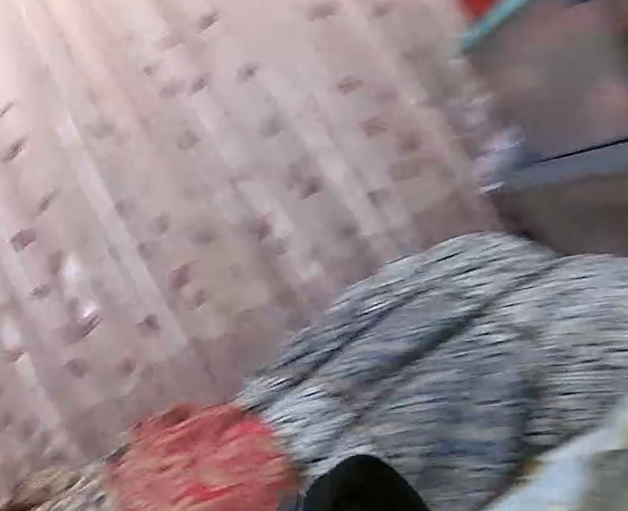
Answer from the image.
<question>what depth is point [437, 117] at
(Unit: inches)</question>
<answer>52.6</answer>
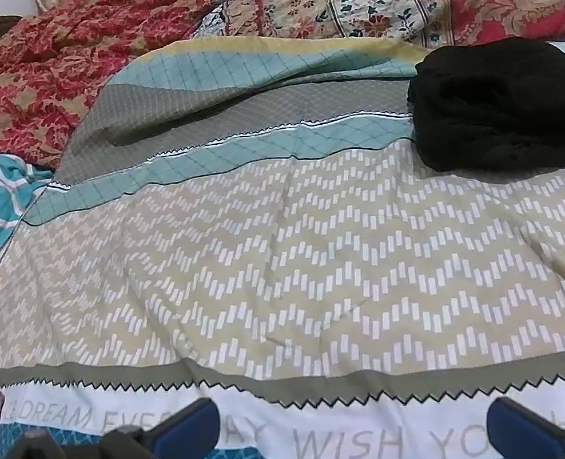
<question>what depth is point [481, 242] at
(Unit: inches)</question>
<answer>11.6</answer>
